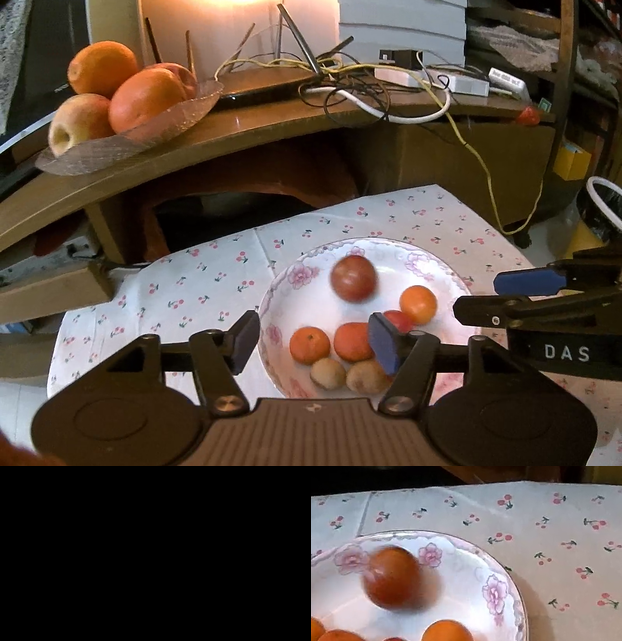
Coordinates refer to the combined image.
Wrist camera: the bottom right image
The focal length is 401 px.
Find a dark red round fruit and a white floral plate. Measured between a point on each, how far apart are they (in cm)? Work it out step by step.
Dark red round fruit: pixel (393, 576), depth ≈ 25.4 cm
White floral plate: pixel (507, 605), depth ≈ 23.5 cm
Difference across the image ≈ 7.3 cm
Depth difference = 25.4 - 23.5 = 1.9 cm
Total distance = √(difference across the image² + depth difference²) = √(7.3² + 1.9²) = 7.5 cm
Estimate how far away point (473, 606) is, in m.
0.259
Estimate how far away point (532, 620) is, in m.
0.260
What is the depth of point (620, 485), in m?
0.357
